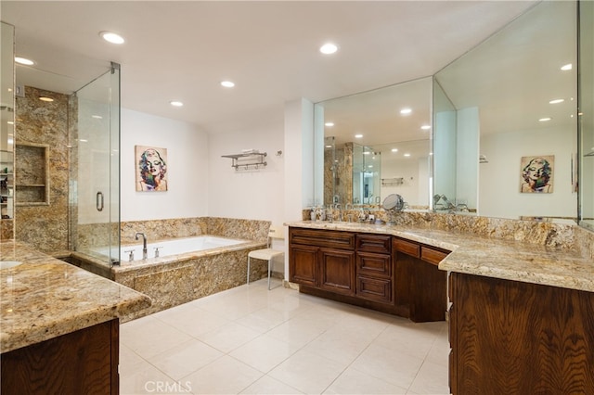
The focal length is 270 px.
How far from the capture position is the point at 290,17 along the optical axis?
1.93m

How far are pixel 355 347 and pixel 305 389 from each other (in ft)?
2.15

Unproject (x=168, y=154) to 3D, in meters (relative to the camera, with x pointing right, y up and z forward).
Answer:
(-2.14, 0.72, 4.56)

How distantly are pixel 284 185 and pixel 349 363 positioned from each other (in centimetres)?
252

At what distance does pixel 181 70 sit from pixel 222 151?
236 cm

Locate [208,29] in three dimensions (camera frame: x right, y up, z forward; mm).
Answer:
(-666, 1266, 2062)

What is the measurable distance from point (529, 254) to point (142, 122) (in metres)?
4.76

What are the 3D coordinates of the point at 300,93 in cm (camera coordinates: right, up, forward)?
(4, 129, 340)

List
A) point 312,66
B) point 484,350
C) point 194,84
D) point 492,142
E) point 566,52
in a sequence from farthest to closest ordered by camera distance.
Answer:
point 194,84 > point 312,66 > point 492,142 > point 566,52 > point 484,350

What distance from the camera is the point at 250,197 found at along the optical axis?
4668mm

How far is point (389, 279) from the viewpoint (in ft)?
8.80

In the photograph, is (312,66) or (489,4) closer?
(489,4)

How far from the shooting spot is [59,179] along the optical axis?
341 centimetres

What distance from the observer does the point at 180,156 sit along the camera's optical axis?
476 cm

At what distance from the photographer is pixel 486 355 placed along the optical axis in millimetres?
1195

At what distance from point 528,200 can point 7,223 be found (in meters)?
3.83

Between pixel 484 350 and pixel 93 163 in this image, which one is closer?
pixel 484 350

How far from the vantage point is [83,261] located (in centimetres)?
311

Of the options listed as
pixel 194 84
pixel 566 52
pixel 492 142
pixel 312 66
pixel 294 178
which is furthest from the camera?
pixel 294 178

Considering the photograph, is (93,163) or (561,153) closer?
(561,153)

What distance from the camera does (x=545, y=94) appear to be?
75.7 inches

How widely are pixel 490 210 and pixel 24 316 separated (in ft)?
9.17

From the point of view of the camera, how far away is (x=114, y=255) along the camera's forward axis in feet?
9.36
